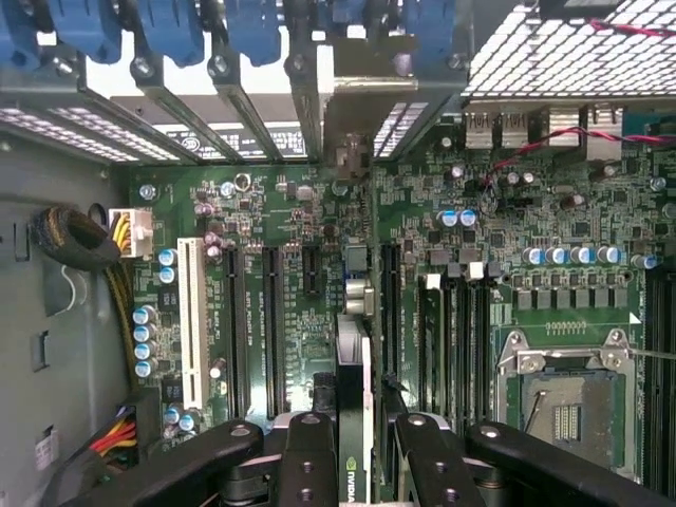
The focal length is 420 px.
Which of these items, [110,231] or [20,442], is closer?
[20,442]

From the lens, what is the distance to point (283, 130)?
16.0 centimetres

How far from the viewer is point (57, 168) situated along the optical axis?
170 millimetres

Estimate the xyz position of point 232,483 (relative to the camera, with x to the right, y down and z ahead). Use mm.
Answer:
(-23, 49, 90)

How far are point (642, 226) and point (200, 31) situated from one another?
0.235 m

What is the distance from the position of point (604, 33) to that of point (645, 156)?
130 mm

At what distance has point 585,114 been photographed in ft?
0.617

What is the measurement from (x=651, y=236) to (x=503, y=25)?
0.169 m

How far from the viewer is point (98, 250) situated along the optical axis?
169 millimetres

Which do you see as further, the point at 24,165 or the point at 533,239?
the point at 533,239

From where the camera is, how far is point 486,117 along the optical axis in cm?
20.0

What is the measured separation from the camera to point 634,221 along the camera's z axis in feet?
0.727

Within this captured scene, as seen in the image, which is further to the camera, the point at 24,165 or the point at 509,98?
the point at 509,98

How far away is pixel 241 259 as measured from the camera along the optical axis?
21.7 cm

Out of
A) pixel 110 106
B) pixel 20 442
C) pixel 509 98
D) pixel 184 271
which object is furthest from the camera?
pixel 184 271

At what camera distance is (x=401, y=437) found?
0.097 meters

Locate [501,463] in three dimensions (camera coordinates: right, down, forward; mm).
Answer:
(36, 45, 90)

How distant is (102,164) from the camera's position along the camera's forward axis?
0.201m

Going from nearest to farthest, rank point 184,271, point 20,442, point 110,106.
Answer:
point 110,106 → point 20,442 → point 184,271

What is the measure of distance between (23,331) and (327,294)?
13.0cm

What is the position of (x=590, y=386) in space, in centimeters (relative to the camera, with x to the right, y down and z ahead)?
(13.7, 6.9, 22.3)

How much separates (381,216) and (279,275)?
0.062 metres
